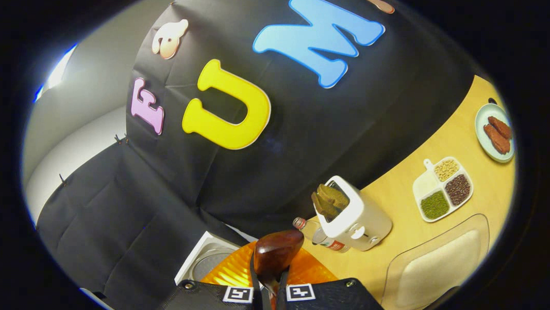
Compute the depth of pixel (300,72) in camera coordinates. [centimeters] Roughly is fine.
Its depth is about 42 cm.

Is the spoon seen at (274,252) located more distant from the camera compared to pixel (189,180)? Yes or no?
no

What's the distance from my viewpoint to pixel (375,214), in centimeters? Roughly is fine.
Depth: 30 cm.

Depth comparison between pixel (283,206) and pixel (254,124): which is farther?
Looks like pixel (283,206).

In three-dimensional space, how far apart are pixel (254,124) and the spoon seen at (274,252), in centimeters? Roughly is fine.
Around 49 cm.

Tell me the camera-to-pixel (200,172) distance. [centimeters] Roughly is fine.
Roughly 66 cm.

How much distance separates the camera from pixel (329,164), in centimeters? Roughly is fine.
About 54 cm.

